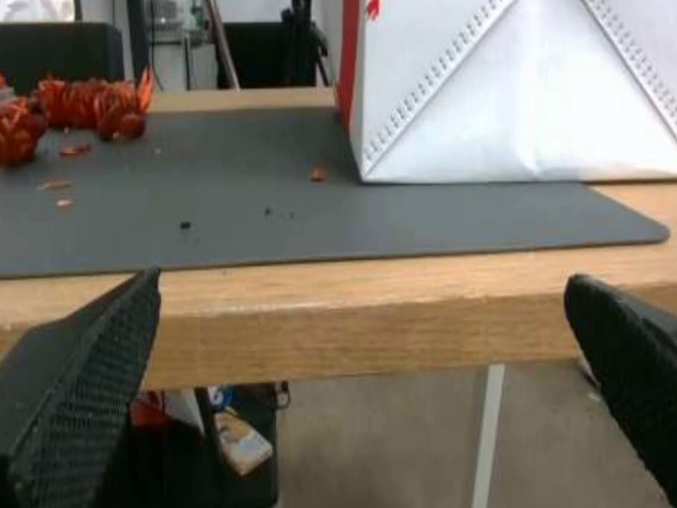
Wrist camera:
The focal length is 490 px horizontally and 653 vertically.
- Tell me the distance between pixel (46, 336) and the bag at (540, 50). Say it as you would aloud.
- twenty-six centimetres
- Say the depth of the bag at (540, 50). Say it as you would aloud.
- twenty-six centimetres
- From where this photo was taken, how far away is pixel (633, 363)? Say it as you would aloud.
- ten centimetres
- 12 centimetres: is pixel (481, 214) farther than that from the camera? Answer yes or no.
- yes
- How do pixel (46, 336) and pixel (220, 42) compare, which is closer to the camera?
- pixel (46, 336)
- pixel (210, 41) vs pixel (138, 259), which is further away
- pixel (210, 41)
